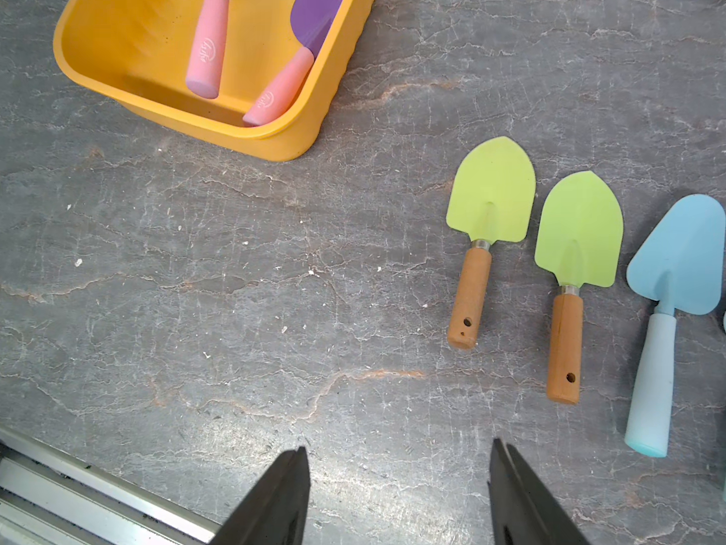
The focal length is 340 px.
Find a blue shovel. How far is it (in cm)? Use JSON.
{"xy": [676, 263], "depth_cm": 28.4}
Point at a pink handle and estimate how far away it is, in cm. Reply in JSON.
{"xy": [277, 96], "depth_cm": 31.5}
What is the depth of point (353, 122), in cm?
34.3
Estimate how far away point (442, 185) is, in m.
0.326
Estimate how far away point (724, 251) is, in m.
0.296
